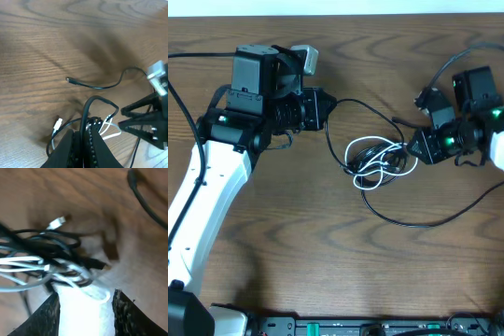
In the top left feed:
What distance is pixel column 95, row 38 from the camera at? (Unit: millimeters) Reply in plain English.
The depth is 439 millimeters.

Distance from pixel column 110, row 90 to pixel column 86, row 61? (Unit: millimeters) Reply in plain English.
About 105 millimeters apart.

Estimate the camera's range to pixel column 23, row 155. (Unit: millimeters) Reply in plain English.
That's 270 millimeters.

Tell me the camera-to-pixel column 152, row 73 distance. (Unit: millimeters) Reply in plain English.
Roughly 217 millimeters.

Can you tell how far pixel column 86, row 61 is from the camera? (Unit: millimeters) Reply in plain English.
399 millimeters from the camera.

